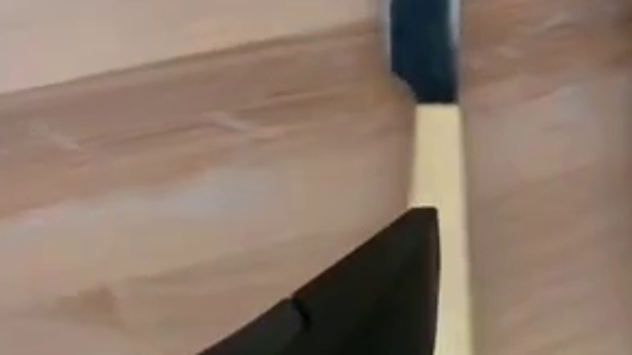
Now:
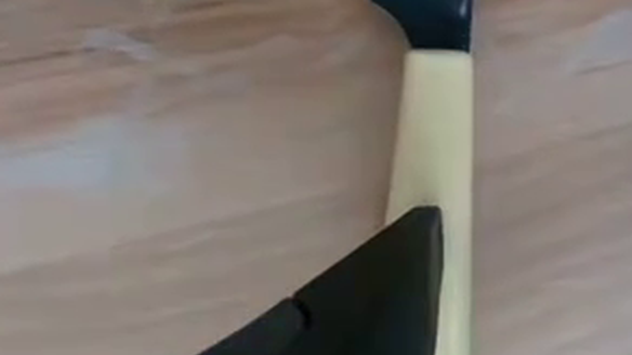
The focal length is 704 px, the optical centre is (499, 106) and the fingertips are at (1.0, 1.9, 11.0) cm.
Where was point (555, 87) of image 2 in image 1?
[524, 142]
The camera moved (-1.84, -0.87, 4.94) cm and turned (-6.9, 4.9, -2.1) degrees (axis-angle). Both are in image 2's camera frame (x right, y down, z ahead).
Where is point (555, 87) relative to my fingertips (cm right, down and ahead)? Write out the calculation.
Match in image 1: (524, 142)
Lens distortion: small
With the camera's turn undone = (524, 142) rotated by (6.9, -4.9, 2.1) degrees = (464, 57)
Parallax in x = 464 - 555 = -91 px
Pixels from centre = 464 - 499 = -35 px
Depth = (focal length * move right - pixels from centre * move ahead) / parallax = (704 * (-1.84) - (-35) * 4.94) / (-91) = (-1295.36 - (-172.9)) / (-91) = -1122.46 / (-91) = 12.3 cm
Right of the camera = (x - centre x) * depth / focal length = (555 - 499) * 12.3 / 704 = 1.0 cm
Down from the camera = (y - centre y) * depth / focal length = (87 - 106) * 12.3 / 704 = -0.3 cm
Offset = (right, down, depth) - fingertips = (1.0, -0.3, 12.3) - (1.0, 1.9, 11.0) = (0.0, -2.2, 1.3) cm
If I closed now, would that point be between the fingertips? no
